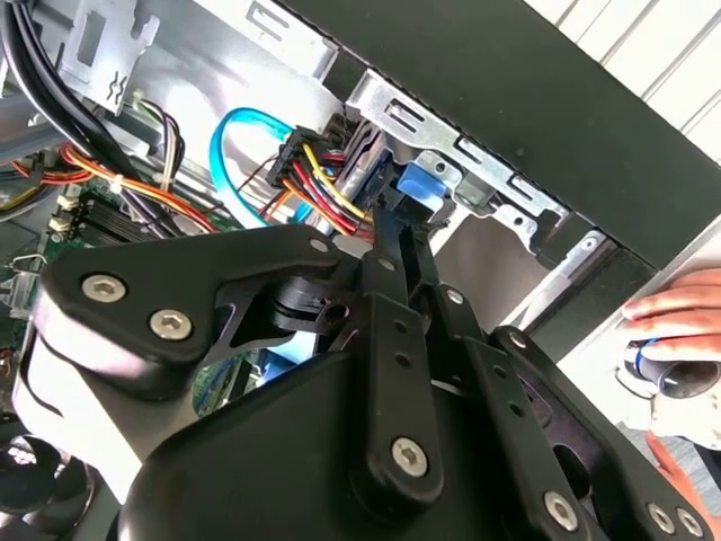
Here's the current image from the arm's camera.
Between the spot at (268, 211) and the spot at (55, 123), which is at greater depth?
the spot at (268, 211)
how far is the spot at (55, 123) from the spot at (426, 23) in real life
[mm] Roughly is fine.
168 mm
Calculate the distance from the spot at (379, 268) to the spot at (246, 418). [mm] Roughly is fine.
61 mm
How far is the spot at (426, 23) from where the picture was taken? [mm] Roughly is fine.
119 mm
